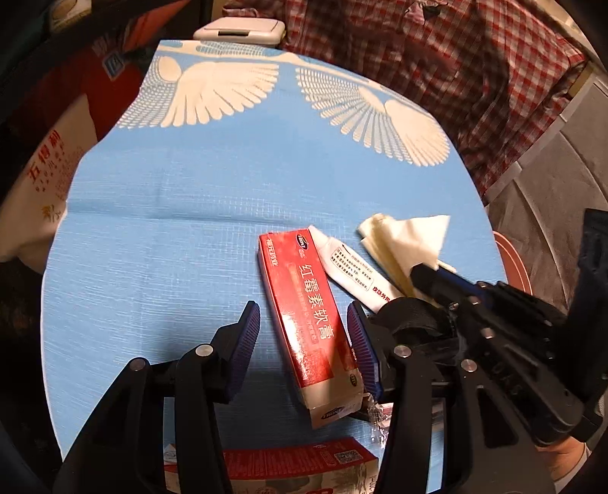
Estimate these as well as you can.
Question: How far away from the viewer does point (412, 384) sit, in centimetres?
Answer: 5.8 centimetres

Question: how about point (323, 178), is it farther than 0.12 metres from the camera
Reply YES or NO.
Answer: YES

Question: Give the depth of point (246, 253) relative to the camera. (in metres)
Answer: 0.153 metres

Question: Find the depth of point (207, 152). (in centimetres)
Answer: 17.8 centimetres

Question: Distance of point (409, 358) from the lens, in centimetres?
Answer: 7.1 centimetres

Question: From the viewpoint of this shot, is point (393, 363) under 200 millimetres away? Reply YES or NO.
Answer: YES

